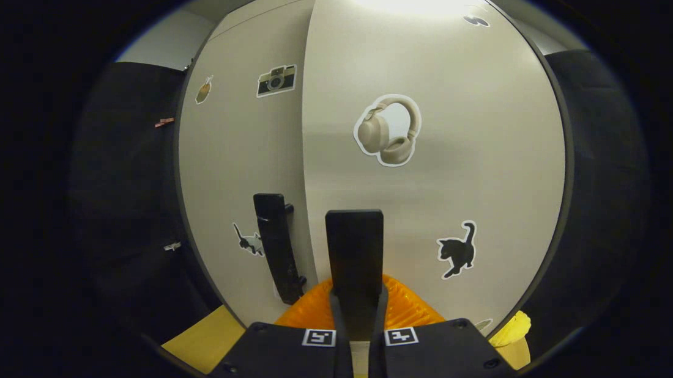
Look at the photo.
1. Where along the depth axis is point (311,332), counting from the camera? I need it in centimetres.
Approximately 5.8 cm.
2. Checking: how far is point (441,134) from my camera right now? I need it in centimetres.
Approximately 10.6 cm.
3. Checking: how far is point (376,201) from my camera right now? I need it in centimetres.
Approximately 12.3 cm.
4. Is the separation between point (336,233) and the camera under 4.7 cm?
No.
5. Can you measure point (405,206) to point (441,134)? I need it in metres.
Approximately 0.057 m.
